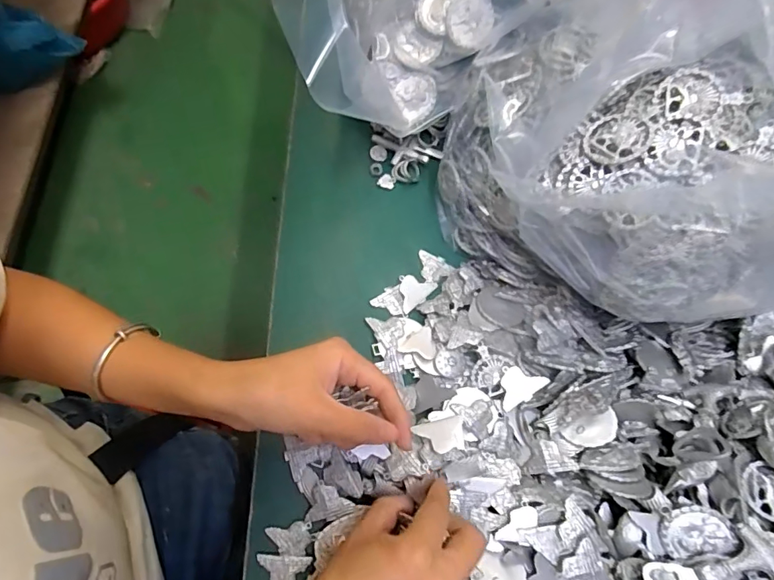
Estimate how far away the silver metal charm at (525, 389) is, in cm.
35.0
